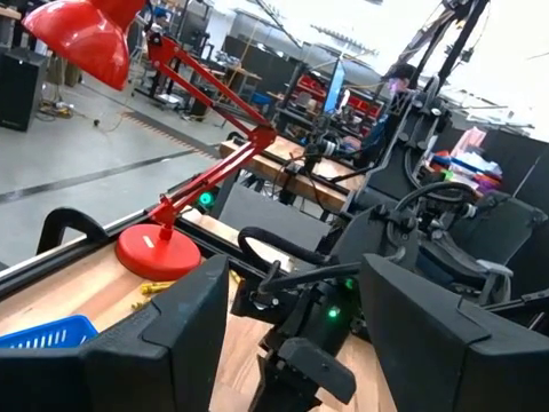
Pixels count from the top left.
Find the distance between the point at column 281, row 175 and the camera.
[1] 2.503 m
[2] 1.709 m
[2]
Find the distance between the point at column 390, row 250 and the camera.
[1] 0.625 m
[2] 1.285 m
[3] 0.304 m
[3]
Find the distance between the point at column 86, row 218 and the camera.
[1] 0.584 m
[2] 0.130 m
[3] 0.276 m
[1]
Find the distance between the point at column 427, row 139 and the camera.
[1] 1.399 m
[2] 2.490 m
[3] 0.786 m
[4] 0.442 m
[4]
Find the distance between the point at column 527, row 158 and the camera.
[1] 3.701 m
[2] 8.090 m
[1]
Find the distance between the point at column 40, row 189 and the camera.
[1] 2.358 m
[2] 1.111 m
[1]
